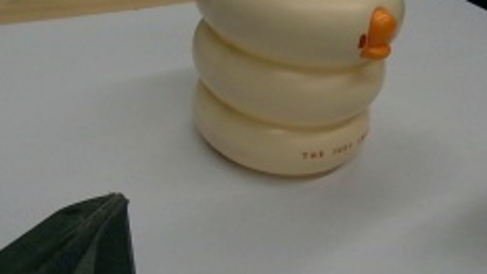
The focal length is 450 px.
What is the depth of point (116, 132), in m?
0.250
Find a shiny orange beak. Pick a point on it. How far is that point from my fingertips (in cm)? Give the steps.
Where the fingertips would meet: at (346, 216), depth ~ 11.2 cm
Shiny orange beak: at (377, 32), depth ~ 19.5 cm
Ahead = object depth - fingertip depth = 19.5 - 11.2 = 8.3 cm
Right of the fingertips ~ 2.1 cm
Down from the fingertips ~ -7.4 cm
Total distance = sqrt(ahead**2 + right**2 + down**2) = sqrt(8.3**2 + 2.1**2 + (-7.4)**2) = 11.3 cm
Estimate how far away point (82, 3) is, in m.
0.405
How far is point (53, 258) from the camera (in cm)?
6.6
